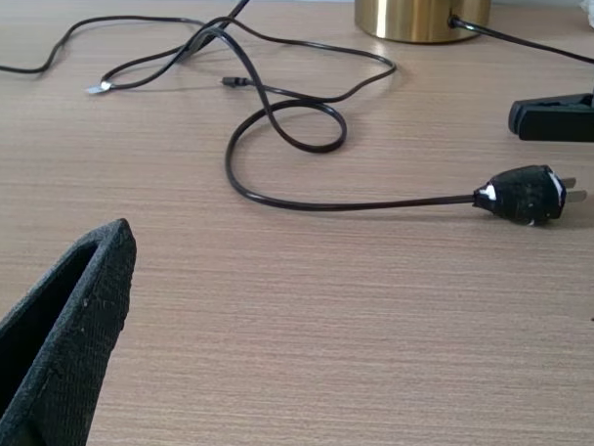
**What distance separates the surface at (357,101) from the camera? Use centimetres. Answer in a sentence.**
From the viewpoint of this photo, the surface at (357,101) is 43.5 centimetres away.

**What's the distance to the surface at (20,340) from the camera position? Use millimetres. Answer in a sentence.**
Looking through the camera, the surface at (20,340) is about 88 millimetres away.

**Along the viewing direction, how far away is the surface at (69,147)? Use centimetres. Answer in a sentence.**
Looking through the camera, the surface at (69,147) is about 39.4 centimetres away.

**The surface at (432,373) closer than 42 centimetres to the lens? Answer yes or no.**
Yes

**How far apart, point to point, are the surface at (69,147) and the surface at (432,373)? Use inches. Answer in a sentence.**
The estimated distance from the surface at (432,373) to the surface at (69,147) is 10.5 inches.

